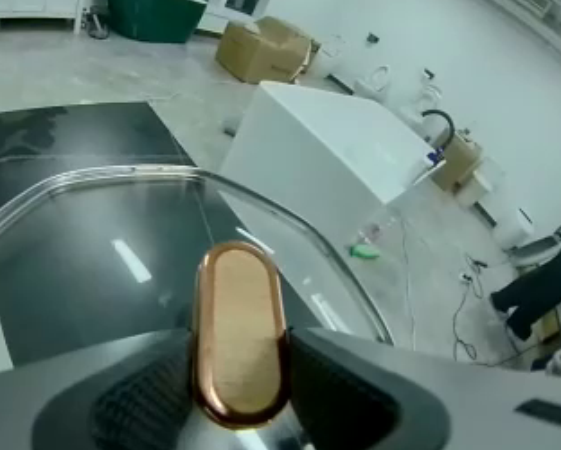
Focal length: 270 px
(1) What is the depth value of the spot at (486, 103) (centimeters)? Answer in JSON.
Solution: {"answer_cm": 328}
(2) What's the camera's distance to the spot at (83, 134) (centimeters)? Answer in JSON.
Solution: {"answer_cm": 20}
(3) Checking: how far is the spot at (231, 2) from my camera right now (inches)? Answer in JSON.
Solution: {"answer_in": 122}
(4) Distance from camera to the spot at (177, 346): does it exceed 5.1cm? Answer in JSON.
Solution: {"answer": true}
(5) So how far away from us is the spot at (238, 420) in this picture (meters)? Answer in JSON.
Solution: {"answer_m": 0.08}
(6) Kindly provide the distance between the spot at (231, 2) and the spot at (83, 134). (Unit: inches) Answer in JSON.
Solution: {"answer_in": 168}
